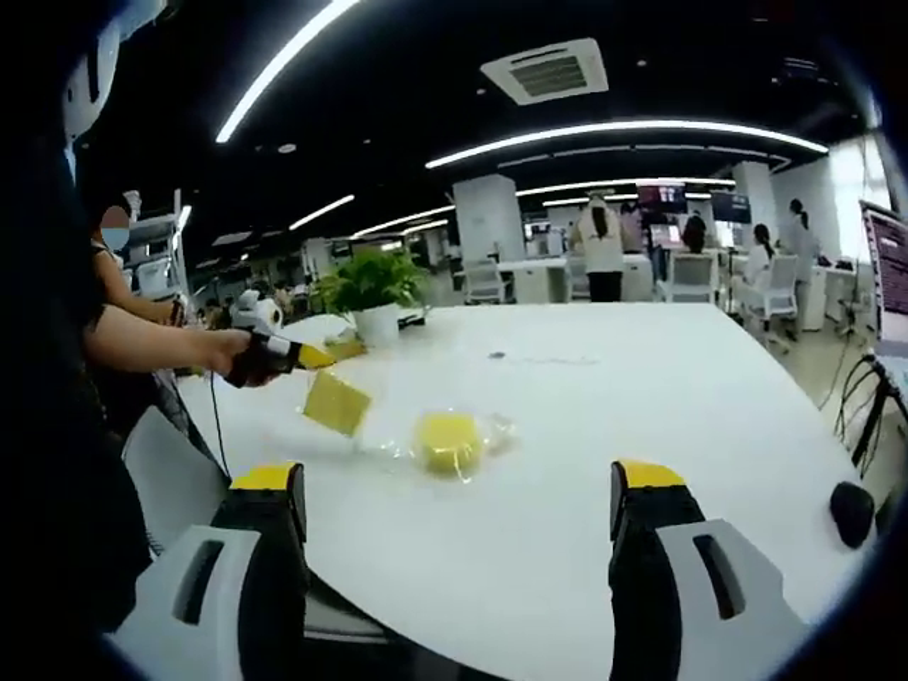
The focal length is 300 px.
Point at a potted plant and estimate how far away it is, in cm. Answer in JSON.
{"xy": [372, 295], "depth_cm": 90.4}
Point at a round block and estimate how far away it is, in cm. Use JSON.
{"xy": [449, 437], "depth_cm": 35.9}
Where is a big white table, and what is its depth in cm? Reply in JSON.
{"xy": [681, 426], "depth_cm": 31.6}
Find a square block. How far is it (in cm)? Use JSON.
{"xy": [336, 402], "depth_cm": 36.7}
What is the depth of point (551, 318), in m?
0.958
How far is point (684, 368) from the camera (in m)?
0.461
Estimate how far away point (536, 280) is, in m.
3.134
